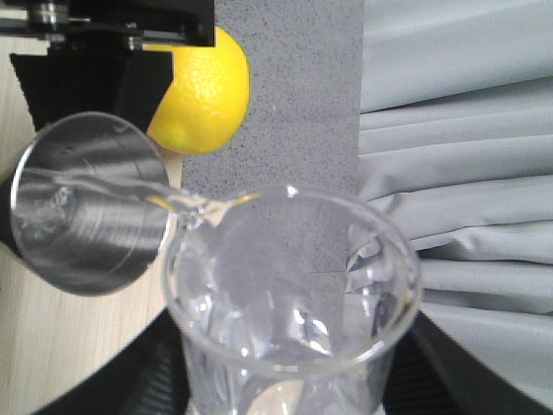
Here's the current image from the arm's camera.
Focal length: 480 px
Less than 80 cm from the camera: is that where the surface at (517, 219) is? yes
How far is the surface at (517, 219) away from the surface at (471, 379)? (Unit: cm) around 46.3 cm
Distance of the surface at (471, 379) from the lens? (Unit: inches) around 3.0 in
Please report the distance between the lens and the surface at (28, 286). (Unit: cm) around 24.0 cm
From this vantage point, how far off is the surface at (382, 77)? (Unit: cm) around 60.9 cm
